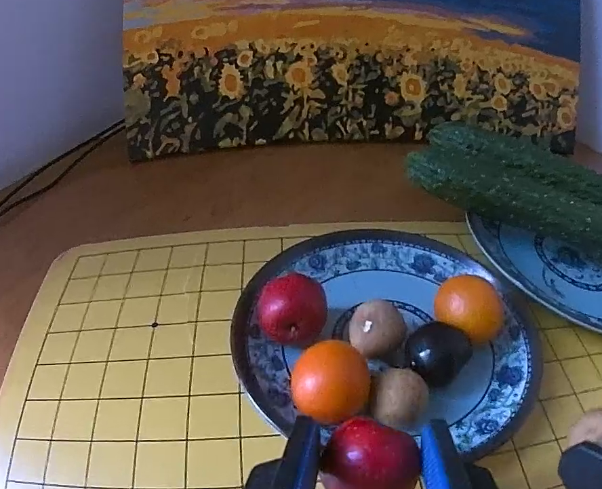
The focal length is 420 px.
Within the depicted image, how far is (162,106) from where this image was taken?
0.363 meters

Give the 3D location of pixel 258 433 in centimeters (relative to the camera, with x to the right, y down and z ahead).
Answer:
(-2.0, 7.7, 16.1)

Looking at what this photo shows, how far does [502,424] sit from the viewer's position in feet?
0.478

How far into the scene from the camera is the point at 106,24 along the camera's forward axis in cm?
36.8

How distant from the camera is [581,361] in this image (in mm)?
183

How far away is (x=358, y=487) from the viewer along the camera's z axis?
0.100m

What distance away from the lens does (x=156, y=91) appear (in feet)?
1.173

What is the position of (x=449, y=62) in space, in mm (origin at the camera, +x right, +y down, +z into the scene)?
(141, -192, 378)

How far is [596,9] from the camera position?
37.6cm

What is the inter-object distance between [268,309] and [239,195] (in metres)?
0.160

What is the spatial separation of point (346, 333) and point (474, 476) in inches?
4.75

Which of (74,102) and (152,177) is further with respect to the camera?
(74,102)

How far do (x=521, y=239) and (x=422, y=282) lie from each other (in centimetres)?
9.6

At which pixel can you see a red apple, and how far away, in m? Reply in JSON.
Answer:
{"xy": [369, 465], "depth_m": 0.100}

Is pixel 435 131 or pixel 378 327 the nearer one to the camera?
pixel 378 327

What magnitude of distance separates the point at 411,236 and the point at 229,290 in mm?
110

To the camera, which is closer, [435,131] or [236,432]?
[236,432]

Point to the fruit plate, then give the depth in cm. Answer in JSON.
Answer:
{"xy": [502, 402], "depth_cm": 15.8}

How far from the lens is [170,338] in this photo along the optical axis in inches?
7.98
